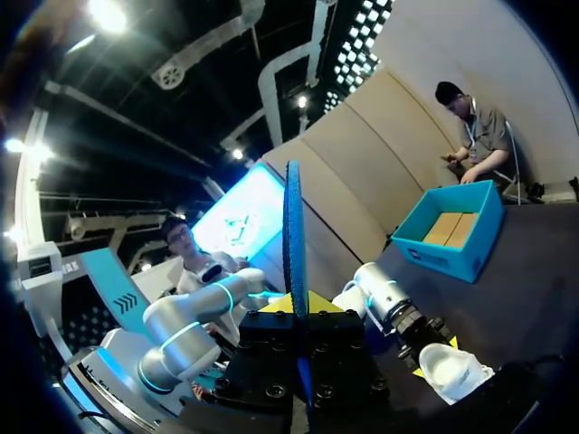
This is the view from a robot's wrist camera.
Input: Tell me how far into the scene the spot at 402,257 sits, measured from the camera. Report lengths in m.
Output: ~0.768 meters
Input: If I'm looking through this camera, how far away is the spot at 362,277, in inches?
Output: ~20.8 inches
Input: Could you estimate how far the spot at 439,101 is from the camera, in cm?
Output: ~84.5 centimeters
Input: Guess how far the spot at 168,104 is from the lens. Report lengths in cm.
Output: ~275.9 centimeters
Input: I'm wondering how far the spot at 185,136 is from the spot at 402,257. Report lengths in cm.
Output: ~521.4 centimeters
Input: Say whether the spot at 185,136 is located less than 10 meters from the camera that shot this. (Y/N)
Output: Y
